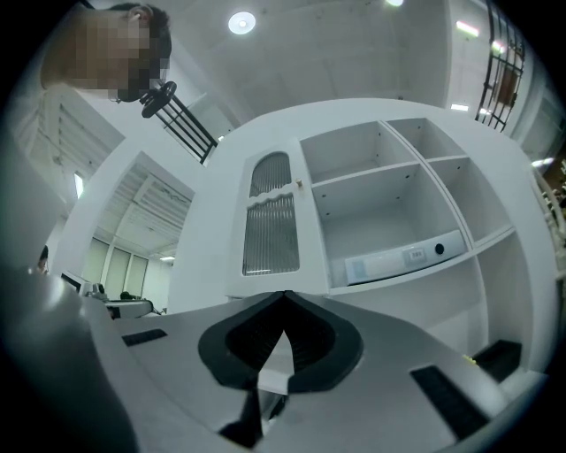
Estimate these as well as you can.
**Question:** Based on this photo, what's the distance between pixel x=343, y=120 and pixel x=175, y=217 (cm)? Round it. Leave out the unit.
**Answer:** 299

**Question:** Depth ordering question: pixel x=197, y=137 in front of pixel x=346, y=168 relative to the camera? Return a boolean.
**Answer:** False

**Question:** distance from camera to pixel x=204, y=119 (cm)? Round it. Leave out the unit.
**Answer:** 312

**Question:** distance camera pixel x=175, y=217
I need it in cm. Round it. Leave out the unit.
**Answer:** 218

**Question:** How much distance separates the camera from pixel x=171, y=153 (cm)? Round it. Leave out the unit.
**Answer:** 112

